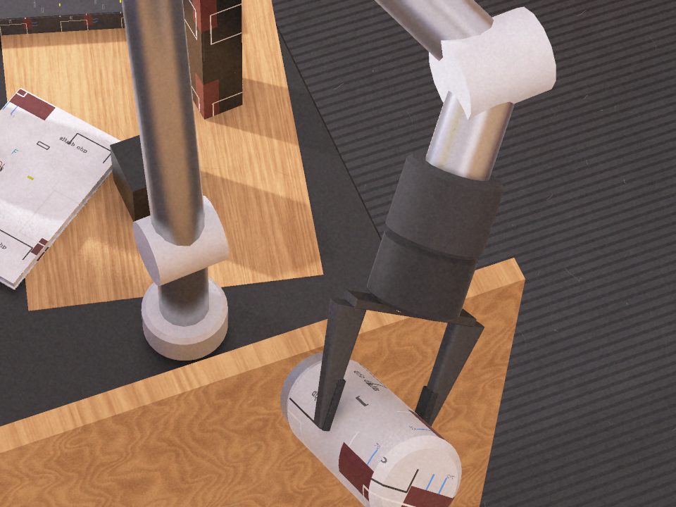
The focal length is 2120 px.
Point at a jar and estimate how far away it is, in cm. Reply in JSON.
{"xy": [372, 440], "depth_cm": 132.9}
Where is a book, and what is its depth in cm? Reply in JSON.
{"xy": [44, 178], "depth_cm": 189.1}
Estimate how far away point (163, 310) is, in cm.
177.9
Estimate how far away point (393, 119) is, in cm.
276.7
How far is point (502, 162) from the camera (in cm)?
273.5
